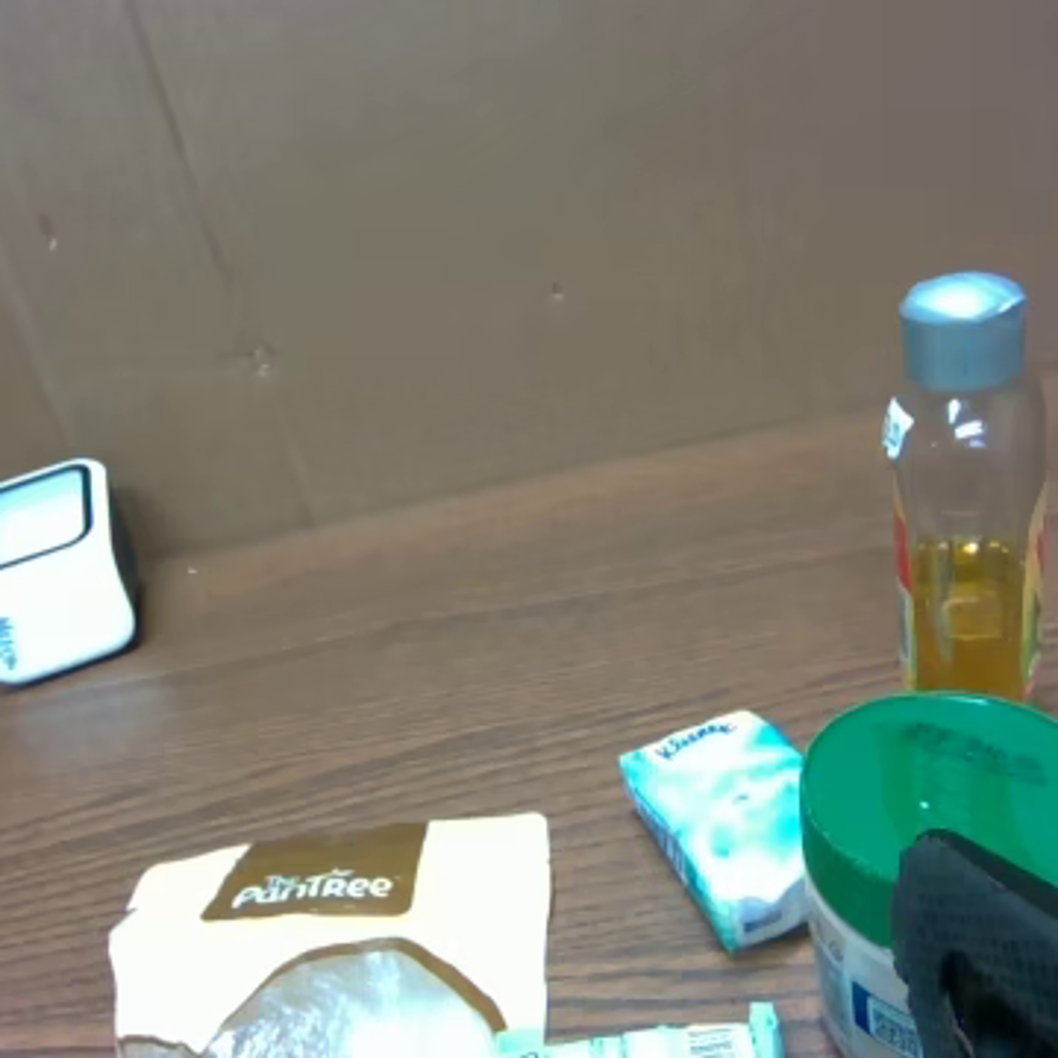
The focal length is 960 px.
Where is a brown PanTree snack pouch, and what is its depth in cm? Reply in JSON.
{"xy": [339, 944], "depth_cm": 28.7}
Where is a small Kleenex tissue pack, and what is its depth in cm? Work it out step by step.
Position in the image: (712, 780)
Edges: (695, 728), (780, 931)
Apparent size = sqrt((780 - 695)^2 + (931 - 728)^2) = 220 px
Physical size ≈ 7.3 cm
Depth = focal length * physical size / apparent size = 960 * 7.3 / 220 = 31.9 cm
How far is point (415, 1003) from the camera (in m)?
0.273
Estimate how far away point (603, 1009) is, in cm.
27.9
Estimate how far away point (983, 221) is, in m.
0.542
